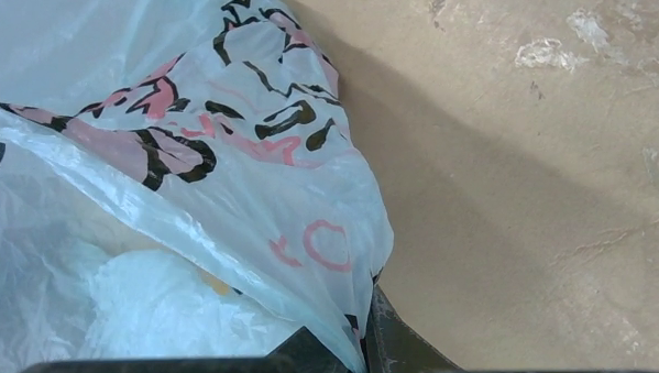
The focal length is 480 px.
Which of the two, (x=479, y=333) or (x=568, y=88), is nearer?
(x=568, y=88)

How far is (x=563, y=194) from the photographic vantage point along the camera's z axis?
22.3 cm

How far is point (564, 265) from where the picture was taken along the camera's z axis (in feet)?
0.741

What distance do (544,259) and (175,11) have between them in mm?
245

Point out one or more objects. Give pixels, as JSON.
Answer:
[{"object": "film", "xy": [166, 162]}]

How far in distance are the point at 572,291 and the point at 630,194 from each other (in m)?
0.055

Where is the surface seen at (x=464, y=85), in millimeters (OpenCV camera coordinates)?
(71, -53, 249)

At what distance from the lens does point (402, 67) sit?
0.893ft

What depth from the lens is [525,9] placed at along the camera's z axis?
8.86 inches

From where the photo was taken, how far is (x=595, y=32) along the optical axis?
207 millimetres

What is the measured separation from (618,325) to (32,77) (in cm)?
32.5

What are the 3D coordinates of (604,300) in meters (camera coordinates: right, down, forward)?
(0.132, 0.055, 0.215)

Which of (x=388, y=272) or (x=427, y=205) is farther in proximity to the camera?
(x=388, y=272)

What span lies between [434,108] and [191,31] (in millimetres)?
141

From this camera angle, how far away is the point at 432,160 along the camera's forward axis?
26.6cm

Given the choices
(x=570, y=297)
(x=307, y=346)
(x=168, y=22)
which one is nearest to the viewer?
(x=307, y=346)

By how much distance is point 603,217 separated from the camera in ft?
0.697

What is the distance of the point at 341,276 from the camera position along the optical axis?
11.6cm
